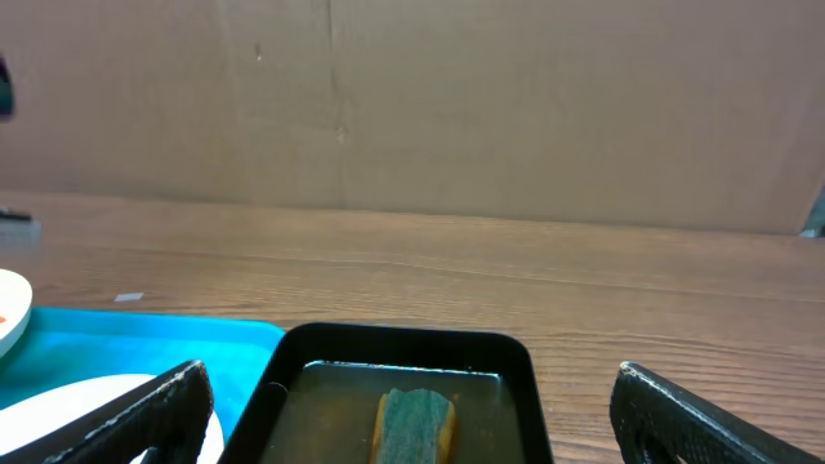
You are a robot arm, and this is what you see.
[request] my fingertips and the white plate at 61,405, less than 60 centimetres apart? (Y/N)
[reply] Y
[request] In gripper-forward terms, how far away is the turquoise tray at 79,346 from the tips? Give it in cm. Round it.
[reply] 21 centimetres
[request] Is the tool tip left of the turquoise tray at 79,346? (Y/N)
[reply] N
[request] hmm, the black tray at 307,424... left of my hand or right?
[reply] left
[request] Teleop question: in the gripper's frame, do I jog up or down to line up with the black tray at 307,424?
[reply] down
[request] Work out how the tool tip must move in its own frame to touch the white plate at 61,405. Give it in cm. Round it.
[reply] left by 24 centimetres; down by 16 centimetres; forward by 14 centimetres
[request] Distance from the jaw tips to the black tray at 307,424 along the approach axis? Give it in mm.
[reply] 135 millimetres
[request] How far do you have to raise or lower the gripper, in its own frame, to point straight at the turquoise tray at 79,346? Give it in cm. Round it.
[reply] down by 17 centimetres
